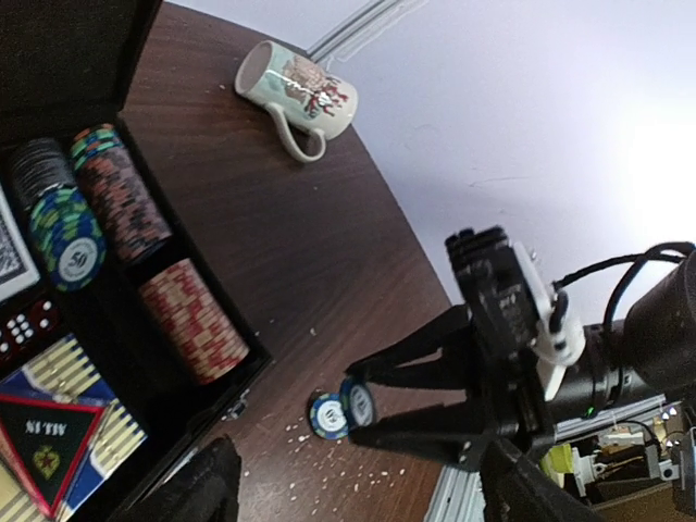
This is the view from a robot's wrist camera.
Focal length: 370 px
Looking at this photo, what's the depth of pixel x=421, y=228?
Roughly 72.8 cm from the viewpoint.
what's the real distance pixel x=246, y=502 to pixel x=108, y=59
roughly 30.6 cm
how far is it pixel x=385, y=470 to pixel x=138, y=109
The distance is about 41.0 cm.
What's the straight distance from pixel x=421, y=228 over to pixel x=400, y=185?
About 9.7 cm apart.
